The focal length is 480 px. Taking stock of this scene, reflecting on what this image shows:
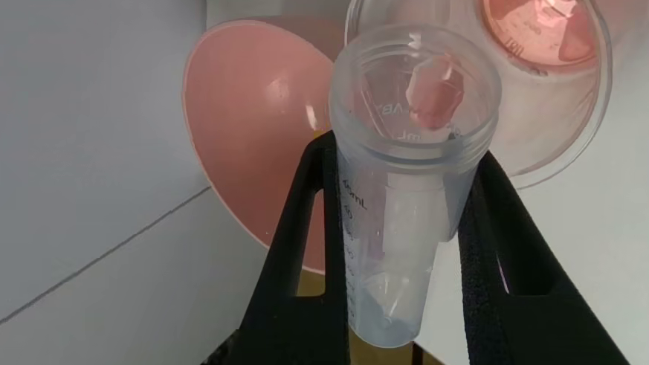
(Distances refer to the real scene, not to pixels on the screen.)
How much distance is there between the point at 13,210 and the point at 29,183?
2.0 cm

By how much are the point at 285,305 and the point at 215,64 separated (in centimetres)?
22.5

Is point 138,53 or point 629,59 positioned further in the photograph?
point 138,53

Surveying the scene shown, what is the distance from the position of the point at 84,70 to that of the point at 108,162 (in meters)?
0.081

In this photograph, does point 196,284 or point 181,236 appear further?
point 196,284

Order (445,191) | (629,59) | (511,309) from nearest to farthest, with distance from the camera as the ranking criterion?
1. (511,309)
2. (445,191)
3. (629,59)

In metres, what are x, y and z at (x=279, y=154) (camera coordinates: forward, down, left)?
(0.328, -0.019, 0.030)

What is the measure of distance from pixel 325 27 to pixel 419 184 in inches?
5.96

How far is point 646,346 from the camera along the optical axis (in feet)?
0.874

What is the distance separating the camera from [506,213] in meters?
0.095

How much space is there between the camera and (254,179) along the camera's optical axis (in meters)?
0.323

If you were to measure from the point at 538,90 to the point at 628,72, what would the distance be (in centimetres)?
4.1

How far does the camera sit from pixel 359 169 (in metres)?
0.100

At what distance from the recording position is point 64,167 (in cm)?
32.9

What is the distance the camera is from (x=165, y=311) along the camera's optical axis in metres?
0.544

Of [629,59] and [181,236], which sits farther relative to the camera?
[181,236]

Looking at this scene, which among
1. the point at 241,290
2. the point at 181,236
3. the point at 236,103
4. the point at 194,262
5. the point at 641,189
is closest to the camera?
the point at 641,189

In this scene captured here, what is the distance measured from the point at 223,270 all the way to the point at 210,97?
36.1cm

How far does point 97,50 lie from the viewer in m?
0.299

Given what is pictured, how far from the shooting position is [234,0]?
0.329 meters

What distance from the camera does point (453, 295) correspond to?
34.7cm

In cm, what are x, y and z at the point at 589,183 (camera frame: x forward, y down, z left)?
(23.9, 0.1, -13.8)

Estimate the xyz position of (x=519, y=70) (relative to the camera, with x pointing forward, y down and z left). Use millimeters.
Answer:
(226, -54, -95)
